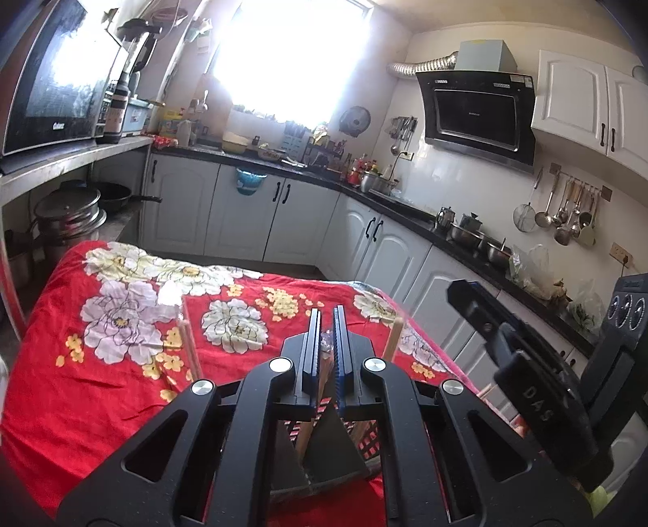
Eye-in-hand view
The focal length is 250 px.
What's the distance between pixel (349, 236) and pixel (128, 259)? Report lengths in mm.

1332 millimeters

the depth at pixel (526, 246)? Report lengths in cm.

105.8 centimeters

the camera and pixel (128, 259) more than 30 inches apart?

No

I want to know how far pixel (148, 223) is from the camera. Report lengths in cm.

118.5 centimeters

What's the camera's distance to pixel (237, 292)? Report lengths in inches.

16.9 inches

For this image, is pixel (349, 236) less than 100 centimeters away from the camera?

No

